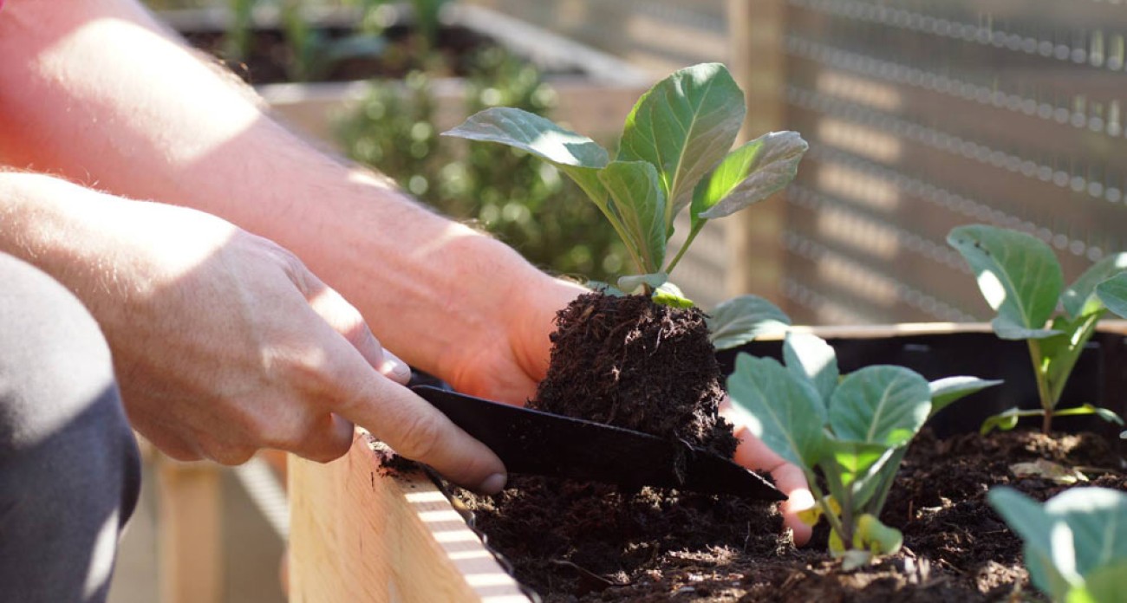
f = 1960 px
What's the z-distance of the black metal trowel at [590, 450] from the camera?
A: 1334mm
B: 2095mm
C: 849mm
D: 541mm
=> C
